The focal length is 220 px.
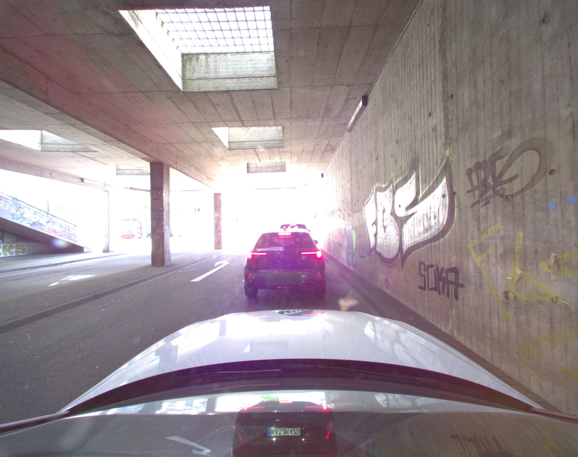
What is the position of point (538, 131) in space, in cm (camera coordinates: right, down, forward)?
(203, -78, 179)

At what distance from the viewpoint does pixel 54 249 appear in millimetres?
15309

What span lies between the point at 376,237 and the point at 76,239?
19697mm

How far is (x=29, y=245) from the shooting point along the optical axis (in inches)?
545

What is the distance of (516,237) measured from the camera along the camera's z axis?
199 cm

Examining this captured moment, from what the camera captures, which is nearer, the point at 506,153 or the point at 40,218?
the point at 506,153

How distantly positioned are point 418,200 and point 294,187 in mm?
14626

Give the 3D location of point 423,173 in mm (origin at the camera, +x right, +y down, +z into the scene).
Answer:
(2017, -812, 3342)

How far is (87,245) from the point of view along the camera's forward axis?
15.8 metres

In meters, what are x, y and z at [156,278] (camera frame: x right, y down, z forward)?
(-4.31, 1.59, 6.85)

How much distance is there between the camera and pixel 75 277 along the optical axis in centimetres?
719

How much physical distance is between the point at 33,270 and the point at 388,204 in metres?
14.2

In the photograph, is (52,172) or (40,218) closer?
(52,172)

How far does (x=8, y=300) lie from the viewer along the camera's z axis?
176 inches

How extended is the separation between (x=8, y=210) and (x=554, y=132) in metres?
19.7

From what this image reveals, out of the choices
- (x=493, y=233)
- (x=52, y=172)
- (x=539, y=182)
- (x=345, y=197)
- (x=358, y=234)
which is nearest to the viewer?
(x=539, y=182)

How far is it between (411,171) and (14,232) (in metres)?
20.9

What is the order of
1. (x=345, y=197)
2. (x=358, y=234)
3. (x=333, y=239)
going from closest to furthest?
1. (x=358, y=234)
2. (x=345, y=197)
3. (x=333, y=239)

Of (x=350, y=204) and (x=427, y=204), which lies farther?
(x=350, y=204)

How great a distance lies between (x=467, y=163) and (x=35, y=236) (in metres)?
21.4

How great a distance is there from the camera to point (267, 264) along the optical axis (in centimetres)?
439

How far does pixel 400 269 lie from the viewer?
4.10 m

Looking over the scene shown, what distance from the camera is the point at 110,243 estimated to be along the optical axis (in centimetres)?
1570
